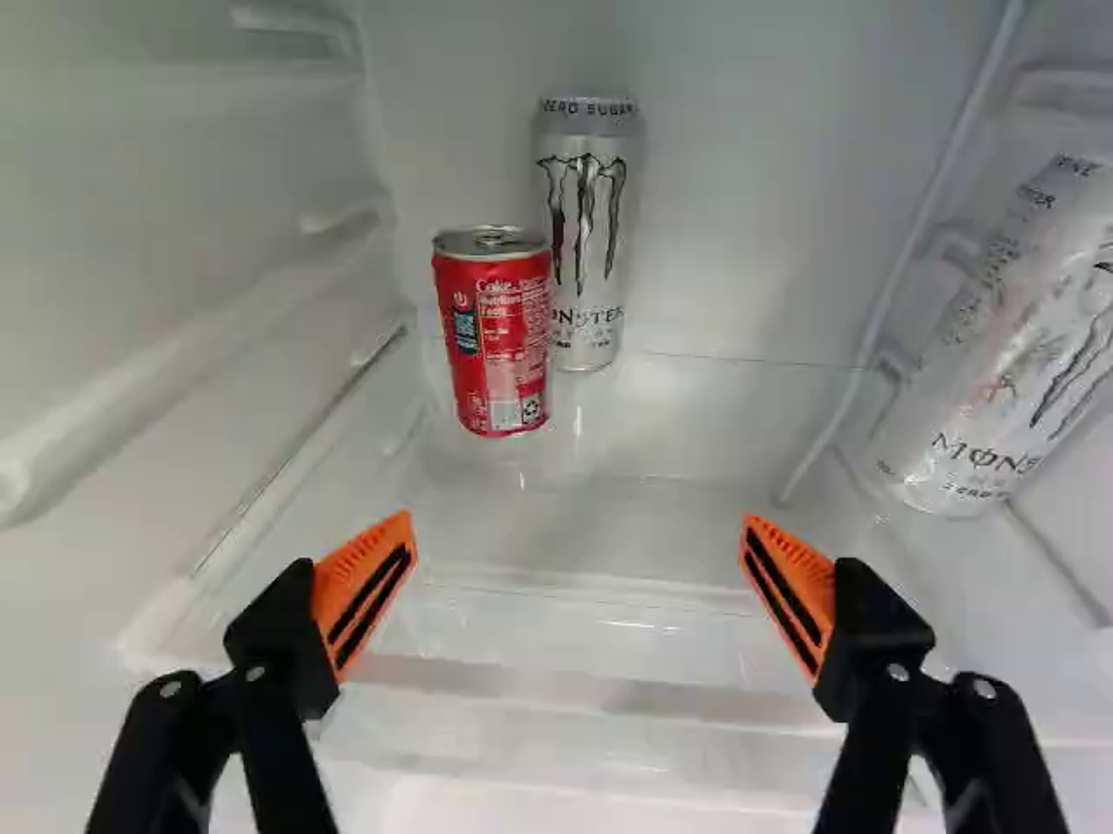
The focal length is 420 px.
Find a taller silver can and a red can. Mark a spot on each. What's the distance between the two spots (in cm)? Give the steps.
Taller silver can: pixel (585, 235), depth ≈ 23.1 cm
Red can: pixel (496, 330), depth ≈ 19.4 cm
Difference in the image plane ≈ 7.6 cm
Depth difference = 23.1 - 19.4 = 3.7 cm
Straight-line distance = √(difference in the image plane² + depth difference²) = √(7.6² + 3.7²) = 8.5 cm
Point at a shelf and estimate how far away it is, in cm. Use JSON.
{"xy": [609, 522], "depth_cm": 39.9}
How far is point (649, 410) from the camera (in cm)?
38.0
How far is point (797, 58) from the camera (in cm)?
22.7
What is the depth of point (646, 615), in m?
0.348
